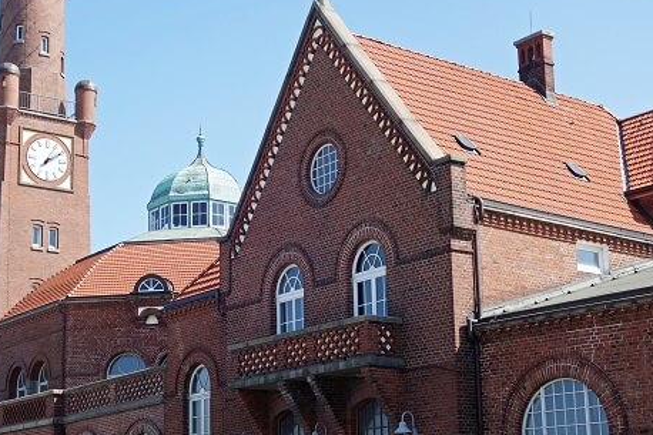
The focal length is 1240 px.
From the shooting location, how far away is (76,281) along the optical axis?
4692cm

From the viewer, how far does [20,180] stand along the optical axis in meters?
53.9

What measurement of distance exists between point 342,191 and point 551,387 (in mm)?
7212

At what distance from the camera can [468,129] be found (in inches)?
1184

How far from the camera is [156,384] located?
35.5 meters

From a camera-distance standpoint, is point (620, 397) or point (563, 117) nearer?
point (620, 397)

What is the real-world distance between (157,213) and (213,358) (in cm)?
2444

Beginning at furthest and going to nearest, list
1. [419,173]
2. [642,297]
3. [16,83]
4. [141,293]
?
[16,83], [141,293], [419,173], [642,297]

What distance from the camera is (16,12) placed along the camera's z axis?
58448 mm

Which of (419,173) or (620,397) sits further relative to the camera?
(419,173)

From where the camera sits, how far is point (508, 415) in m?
24.7

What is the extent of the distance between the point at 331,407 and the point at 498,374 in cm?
416

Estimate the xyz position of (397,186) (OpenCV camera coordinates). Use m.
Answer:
(1.53, -0.68, 27.40)

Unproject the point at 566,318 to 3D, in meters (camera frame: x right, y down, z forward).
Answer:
(4.54, 1.92, 23.89)

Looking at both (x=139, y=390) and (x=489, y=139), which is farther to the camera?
(x=139, y=390)

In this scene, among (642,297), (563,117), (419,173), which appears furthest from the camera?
(563,117)

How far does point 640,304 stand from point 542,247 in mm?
5394

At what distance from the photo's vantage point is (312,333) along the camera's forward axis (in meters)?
27.1

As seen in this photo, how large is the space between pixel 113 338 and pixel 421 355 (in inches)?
846

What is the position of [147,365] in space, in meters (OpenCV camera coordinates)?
(-6.54, 5.43, 45.09)

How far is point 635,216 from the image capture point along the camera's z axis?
31.2 meters

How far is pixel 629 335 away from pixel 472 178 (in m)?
5.99

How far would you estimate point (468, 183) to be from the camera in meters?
27.2
